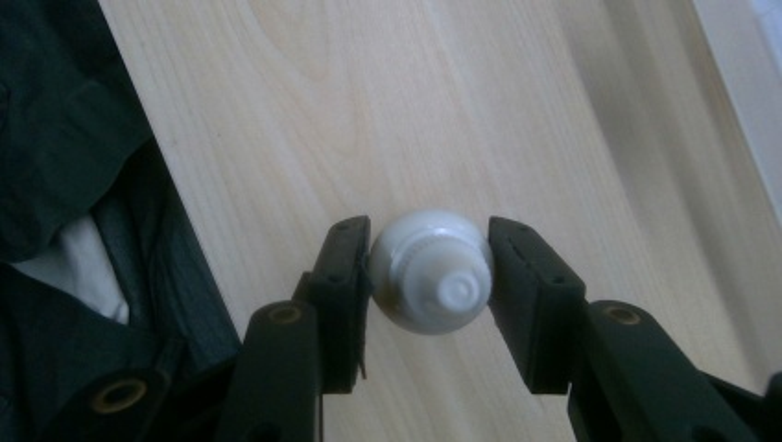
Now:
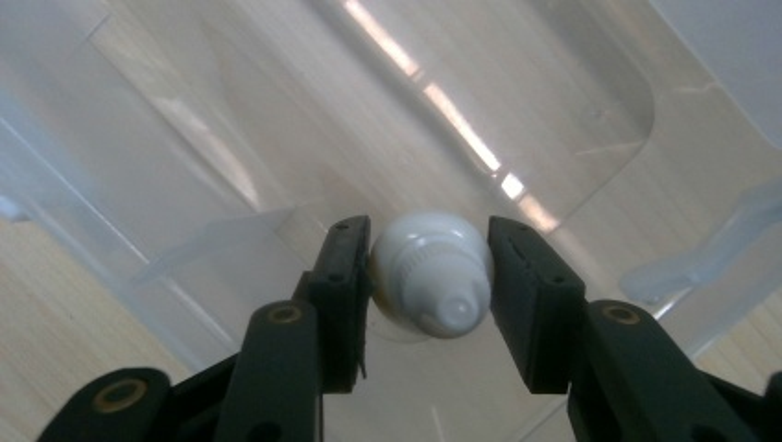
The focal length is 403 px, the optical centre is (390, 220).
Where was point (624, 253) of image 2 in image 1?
out of view
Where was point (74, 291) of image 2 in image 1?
[535, 194]
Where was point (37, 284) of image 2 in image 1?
[498, 169]
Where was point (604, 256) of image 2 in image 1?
out of view
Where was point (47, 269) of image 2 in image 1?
[516, 156]
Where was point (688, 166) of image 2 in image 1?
out of view
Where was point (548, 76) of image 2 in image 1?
out of view
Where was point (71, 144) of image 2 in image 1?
[602, 29]
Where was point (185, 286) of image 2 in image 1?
[658, 235]
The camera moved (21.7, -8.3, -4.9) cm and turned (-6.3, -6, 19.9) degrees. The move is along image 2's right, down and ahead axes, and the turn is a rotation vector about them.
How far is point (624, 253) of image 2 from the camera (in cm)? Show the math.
Same point in image 1: out of view, so can't triangulate
Depth ≈ 19.6 cm
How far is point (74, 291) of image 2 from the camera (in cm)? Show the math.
Same point in image 1: (535, 194)
Lens distortion: small
Corrected for the turn = (535, 194) rotated by (6.3, 6, -19.9) degrees = (561, 89)
Shift in x = 561 − 74 = 487 px
Pixels from centre = 561 − 390 = 171 px
Depth = (focal length × move right − pixels from centre × move ahead) ÷ shift = (403 × 21.7 − 171 × (-4.9)) ÷ 487 = (8745.1 − (-837.9)) ÷ 487 = 9583 ÷ 487 = 19.7 cm
